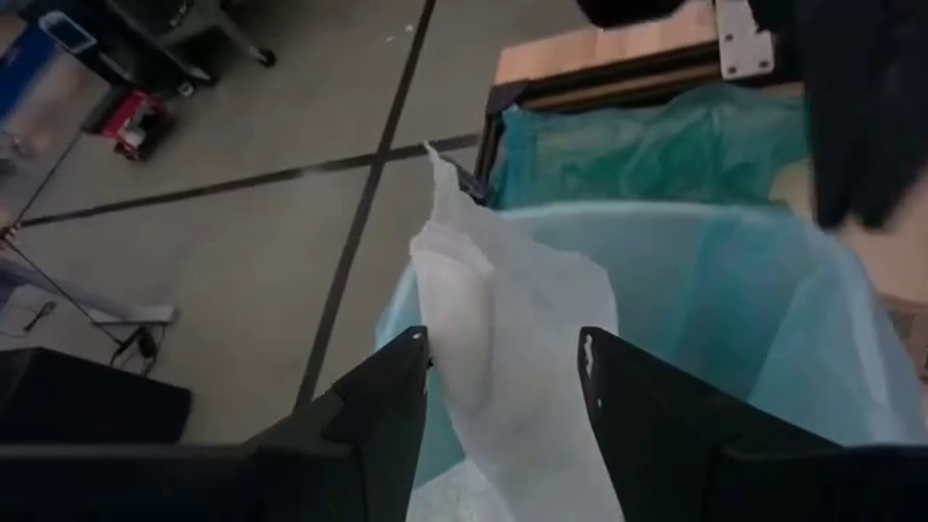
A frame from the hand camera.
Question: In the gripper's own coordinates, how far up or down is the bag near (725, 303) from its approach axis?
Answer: Down: 2.5 cm

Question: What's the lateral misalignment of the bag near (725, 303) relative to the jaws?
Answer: Right: 9.6 cm

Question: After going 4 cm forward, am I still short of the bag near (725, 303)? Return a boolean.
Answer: True

